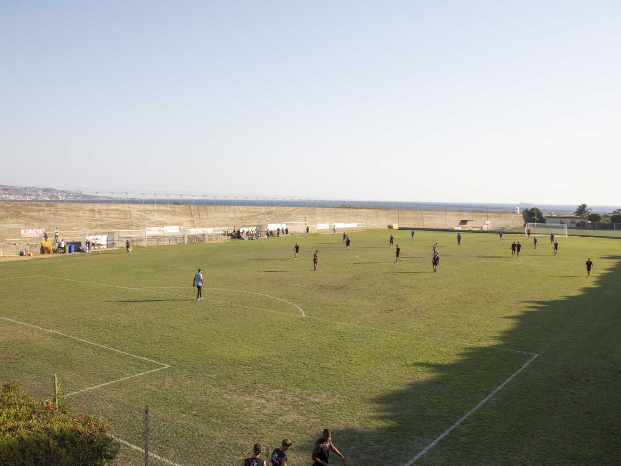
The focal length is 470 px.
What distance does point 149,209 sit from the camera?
6808 centimetres

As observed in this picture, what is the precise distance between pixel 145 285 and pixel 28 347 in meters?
12.7

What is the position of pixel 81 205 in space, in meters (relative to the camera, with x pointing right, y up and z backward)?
(-29.51, 3.58, -60.59)

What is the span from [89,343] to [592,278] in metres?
31.6

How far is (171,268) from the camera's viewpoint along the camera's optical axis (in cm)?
3660

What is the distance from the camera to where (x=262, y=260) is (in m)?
41.6

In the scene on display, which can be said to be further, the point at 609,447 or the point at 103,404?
the point at 103,404

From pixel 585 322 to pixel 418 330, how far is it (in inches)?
300

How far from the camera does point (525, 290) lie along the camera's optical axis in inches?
1097

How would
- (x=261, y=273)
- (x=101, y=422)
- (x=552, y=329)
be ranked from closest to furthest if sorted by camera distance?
1. (x=101, y=422)
2. (x=552, y=329)
3. (x=261, y=273)

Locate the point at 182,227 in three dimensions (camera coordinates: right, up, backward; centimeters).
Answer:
(-1804, 78, -6630)

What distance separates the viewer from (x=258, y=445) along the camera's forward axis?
7.93 m

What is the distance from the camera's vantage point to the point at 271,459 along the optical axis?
28.0ft

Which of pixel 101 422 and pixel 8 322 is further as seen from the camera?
pixel 8 322

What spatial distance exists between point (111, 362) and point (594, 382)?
47.5 ft

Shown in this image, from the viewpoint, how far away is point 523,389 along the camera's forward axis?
12916mm

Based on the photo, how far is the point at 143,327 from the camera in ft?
63.0

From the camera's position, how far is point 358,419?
11086mm

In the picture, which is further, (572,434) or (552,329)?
(552,329)

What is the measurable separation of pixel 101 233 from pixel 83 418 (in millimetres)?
47579

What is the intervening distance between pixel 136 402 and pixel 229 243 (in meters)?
48.3

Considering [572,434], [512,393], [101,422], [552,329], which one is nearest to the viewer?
[101,422]

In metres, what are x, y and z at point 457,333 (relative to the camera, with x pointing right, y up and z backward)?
(5.85, -3.98, -18.60)
